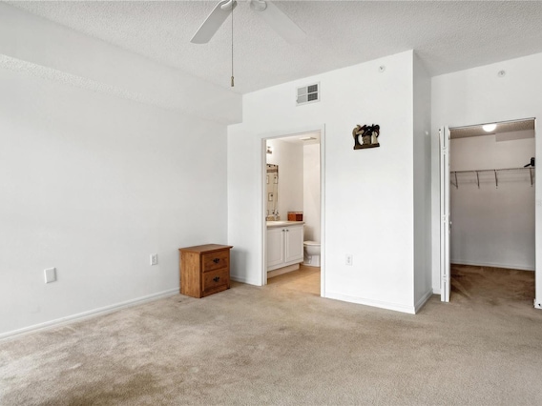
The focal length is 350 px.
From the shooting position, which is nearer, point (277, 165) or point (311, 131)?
point (311, 131)

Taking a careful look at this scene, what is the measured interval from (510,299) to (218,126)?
14.0 ft

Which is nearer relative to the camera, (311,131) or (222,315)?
(222,315)

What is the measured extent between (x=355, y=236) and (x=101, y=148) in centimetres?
291

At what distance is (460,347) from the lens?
2758 millimetres

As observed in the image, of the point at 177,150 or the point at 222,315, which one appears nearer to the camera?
the point at 222,315

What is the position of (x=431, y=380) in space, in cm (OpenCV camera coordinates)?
(103, 115, 226)

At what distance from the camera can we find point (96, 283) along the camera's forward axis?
354 cm

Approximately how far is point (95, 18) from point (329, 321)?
3385mm

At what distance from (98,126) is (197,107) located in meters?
1.20

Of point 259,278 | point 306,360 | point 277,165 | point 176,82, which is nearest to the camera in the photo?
point 306,360

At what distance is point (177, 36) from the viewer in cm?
319

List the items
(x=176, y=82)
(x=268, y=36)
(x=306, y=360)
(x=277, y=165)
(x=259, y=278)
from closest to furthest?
1. (x=306, y=360)
2. (x=268, y=36)
3. (x=176, y=82)
4. (x=259, y=278)
5. (x=277, y=165)

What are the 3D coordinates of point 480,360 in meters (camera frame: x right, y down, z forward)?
(1.51, 1.14, 2.54)

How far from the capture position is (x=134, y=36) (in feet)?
10.5

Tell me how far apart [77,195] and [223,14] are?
2273 millimetres

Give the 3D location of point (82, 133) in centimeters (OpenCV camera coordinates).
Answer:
(-188, -69, 343)

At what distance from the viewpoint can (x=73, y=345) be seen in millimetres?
2797

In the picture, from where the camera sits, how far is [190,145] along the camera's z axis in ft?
15.0

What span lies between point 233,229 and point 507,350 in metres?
3.48

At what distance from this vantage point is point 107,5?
268cm

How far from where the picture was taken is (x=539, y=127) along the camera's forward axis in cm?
376

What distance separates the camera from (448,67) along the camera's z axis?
405 cm
